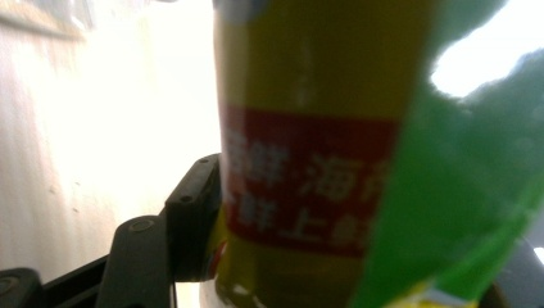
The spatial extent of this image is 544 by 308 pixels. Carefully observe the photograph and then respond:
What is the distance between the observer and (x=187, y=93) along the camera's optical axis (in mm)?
260

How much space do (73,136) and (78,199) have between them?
0.036m

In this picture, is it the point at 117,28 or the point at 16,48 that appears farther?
the point at 117,28

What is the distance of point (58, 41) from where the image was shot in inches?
6.20

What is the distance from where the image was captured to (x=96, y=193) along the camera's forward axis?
0.164 m

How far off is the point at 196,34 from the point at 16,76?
7.21 inches

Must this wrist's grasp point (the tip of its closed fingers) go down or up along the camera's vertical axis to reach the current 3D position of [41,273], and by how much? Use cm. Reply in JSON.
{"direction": "down", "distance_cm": 5.1}

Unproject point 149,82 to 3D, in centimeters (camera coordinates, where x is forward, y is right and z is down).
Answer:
(21.7, -9.5, -5.6)

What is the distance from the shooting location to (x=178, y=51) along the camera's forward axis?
0.257 metres

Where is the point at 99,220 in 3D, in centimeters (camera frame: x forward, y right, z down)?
(16.3, -10.1, 3.9)

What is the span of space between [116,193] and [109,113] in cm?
5.2

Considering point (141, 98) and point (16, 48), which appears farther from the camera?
point (141, 98)

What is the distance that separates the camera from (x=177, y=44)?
0.258 meters

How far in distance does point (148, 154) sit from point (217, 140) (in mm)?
94

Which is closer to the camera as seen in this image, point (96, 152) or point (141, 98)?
point (96, 152)

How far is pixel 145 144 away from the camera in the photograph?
204mm

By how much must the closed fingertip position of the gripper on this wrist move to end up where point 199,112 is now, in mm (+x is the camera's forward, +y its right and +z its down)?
(159, -79, -47)

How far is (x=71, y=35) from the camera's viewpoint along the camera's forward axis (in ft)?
0.543

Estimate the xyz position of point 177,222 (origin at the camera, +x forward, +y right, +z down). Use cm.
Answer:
(7.4, -2.5, 1.8)

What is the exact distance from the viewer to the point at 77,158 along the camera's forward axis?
6.18 inches

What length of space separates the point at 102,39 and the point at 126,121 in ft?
0.184

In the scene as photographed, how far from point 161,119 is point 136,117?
0.077 feet

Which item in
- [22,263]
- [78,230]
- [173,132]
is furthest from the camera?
[173,132]

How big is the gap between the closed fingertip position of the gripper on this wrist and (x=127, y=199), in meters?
0.127

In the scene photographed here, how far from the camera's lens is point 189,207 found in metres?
0.075

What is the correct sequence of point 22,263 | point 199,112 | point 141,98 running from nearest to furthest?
point 22,263 → point 141,98 → point 199,112
